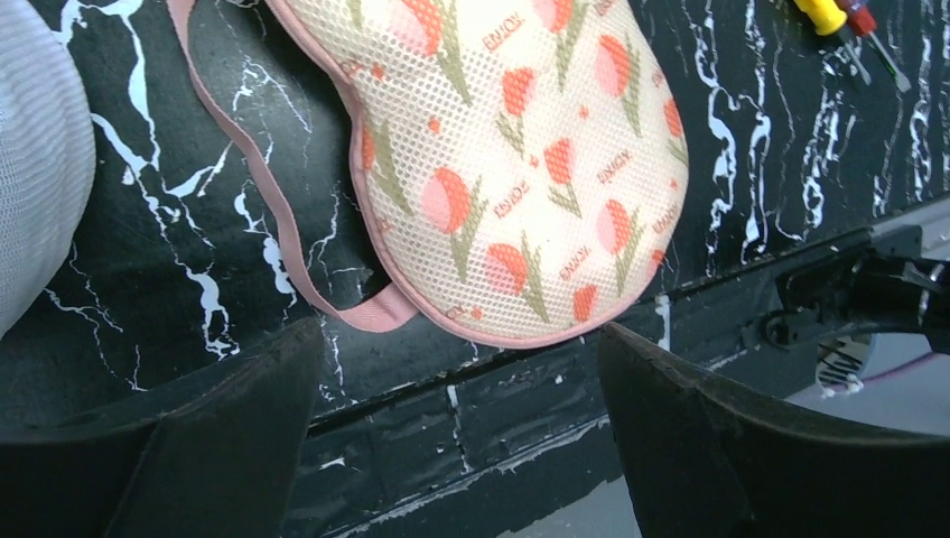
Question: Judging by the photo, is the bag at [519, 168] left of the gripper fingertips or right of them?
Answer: right

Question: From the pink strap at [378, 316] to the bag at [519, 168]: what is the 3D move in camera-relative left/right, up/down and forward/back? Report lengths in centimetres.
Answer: right: 7.2 centimetres, up: 7.3 centimetres, back: 2.5 centimetres

